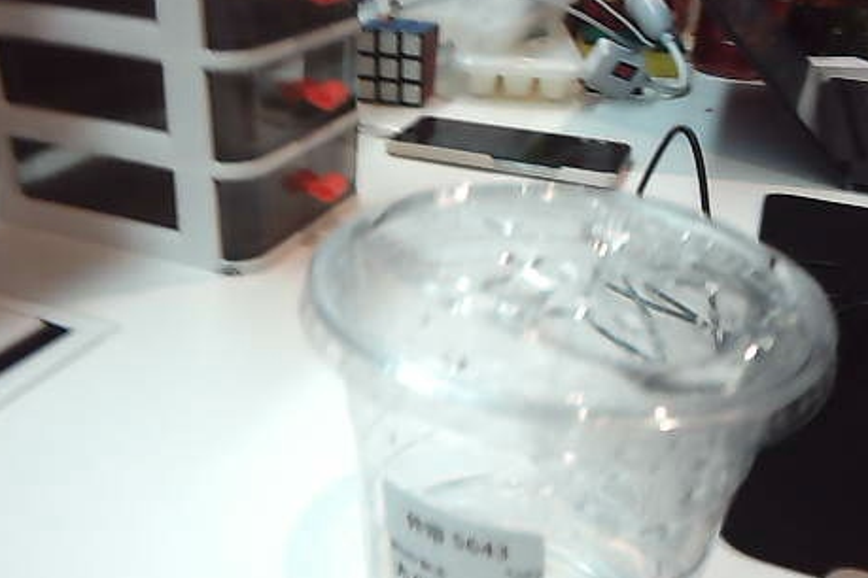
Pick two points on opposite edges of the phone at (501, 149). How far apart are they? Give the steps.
True size ≈ 16.8 cm
Edge pixels: (393, 134), (629, 167)
Apparent size = √((629 - 393)² + (167 - 134)²) = 238 px
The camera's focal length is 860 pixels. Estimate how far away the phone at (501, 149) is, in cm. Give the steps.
Depth = focal length × true size / apparent size = 860 × 16.8 / 238 = 60.7 cm
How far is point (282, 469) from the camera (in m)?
0.296
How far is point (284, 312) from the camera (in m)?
0.393
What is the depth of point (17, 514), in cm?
26.8
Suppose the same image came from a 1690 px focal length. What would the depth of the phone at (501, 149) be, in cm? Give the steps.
Depth = focal length × true size / apparent size = 1690 × 16.8 / 238 = 119.3 cm
